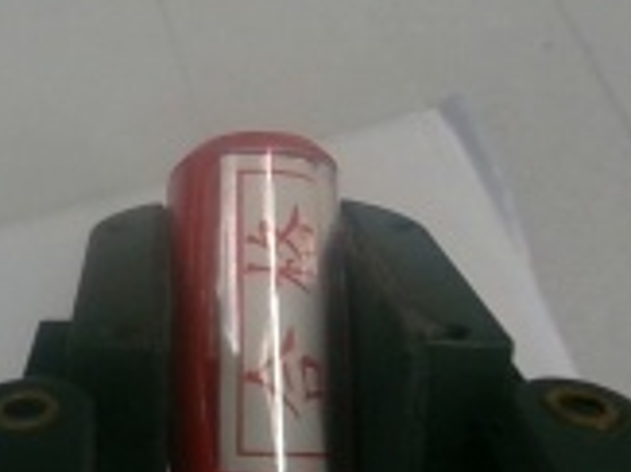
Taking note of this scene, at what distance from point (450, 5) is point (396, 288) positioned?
13.9cm

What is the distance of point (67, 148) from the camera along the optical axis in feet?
0.591

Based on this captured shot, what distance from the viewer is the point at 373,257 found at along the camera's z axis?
9.1 centimetres

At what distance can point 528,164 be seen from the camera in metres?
0.193

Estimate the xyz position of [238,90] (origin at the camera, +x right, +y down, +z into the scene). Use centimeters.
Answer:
(-1.8, -3.3, 19.1)

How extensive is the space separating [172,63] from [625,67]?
104 millimetres

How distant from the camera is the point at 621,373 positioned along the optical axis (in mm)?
177

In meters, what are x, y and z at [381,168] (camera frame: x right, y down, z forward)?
(0.013, -0.015, 0.186)

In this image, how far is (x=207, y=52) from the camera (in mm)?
194

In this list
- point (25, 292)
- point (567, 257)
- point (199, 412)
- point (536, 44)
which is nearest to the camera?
point (199, 412)

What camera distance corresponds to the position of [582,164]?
195mm

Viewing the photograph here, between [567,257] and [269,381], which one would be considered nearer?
[269,381]

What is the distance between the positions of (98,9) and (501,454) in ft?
0.510

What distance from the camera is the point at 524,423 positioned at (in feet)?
0.237

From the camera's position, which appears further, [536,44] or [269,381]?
[536,44]

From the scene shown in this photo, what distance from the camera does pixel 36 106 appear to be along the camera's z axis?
0.600 feet

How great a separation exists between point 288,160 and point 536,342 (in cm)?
9.6

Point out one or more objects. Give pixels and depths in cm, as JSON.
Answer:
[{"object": "red stamp", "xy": [257, 326], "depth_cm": 9.0}]
